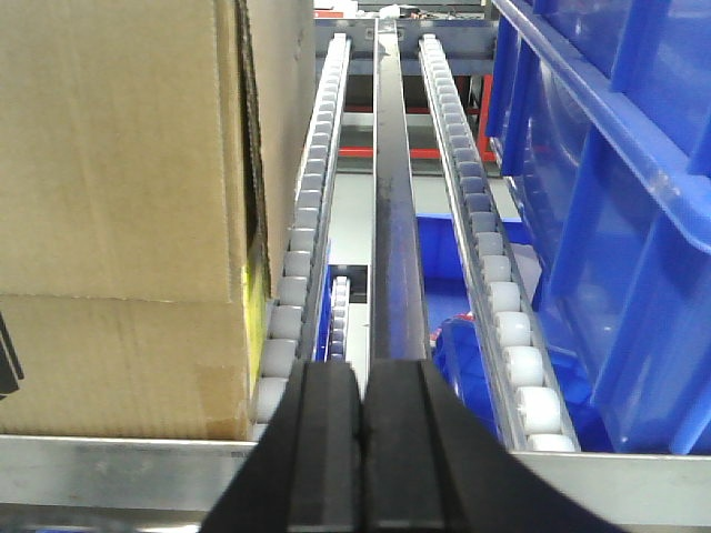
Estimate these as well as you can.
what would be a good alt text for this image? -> a gripper in front of a roller rack with a cardboard box on one side and a blue plastic bin on the other.
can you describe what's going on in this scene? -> a dark gripper reaches in from the bottom edge toward a rack fitted with metal rails and rows of small rollers. there's a brown cardboard box on the left and a blue plastic bin on the right. more blue plastic shows through the gaps underneath.
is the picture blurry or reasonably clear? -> it's reasonably clear, though a bit grainy and soft in places.
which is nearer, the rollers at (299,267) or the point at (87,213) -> point at (87,213)
